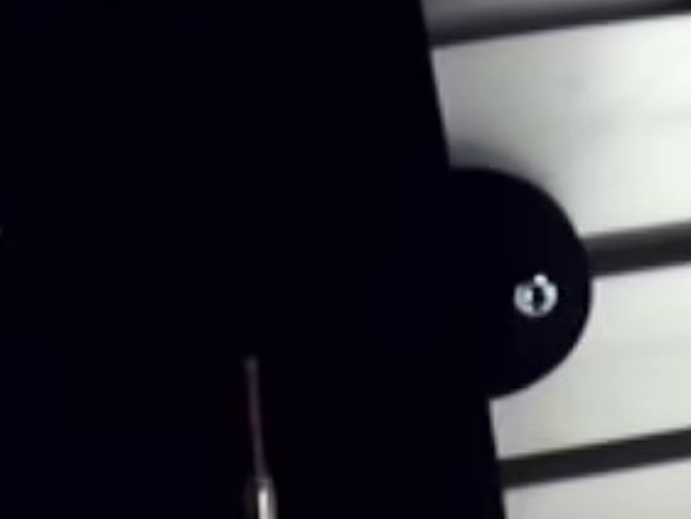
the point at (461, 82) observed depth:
6.4 inches.
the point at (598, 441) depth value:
7.8 inches.
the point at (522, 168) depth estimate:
6.7 inches.
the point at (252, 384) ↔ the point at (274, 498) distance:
1.1 inches.
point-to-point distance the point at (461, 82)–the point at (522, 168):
0.8 inches.
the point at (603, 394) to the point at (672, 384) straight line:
0.6 inches.
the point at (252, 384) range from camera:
7.0 inches.
